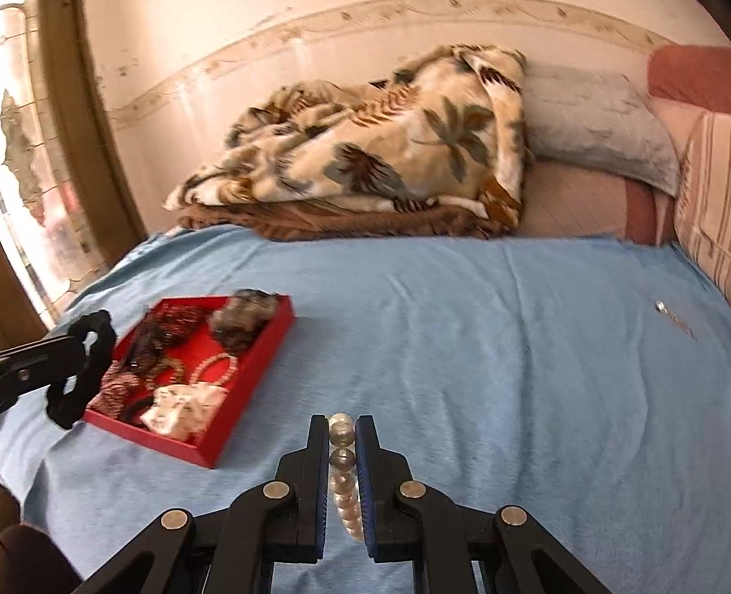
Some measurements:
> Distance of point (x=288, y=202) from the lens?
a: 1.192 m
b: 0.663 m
b
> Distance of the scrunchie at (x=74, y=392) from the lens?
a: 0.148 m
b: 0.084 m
b
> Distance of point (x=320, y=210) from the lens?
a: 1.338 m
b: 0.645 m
b
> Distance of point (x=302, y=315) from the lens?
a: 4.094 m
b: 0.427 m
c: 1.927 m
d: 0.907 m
b
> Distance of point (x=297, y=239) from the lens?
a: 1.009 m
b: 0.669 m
b
